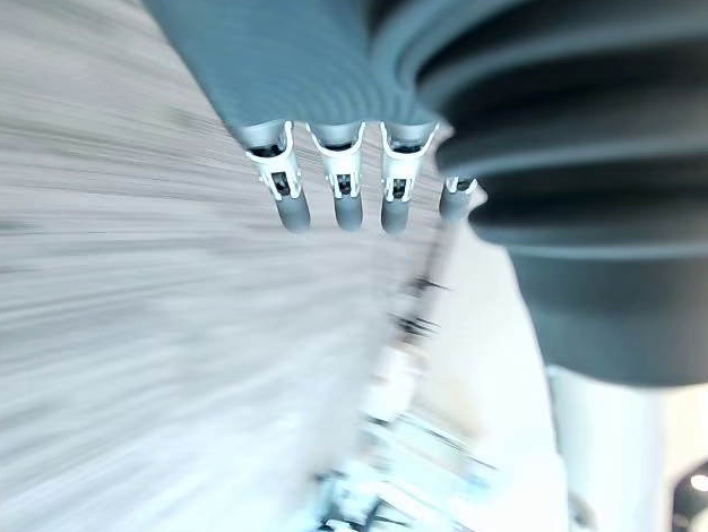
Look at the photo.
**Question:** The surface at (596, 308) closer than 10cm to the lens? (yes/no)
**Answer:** yes

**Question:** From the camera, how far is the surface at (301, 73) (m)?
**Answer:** 0.074m

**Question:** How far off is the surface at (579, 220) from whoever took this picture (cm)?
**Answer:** 6.0cm

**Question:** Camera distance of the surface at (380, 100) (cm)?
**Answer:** 7.9cm

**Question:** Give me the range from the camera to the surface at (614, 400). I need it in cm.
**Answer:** 8.6cm

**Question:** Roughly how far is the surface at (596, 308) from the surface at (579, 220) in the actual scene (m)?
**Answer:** 0.023m

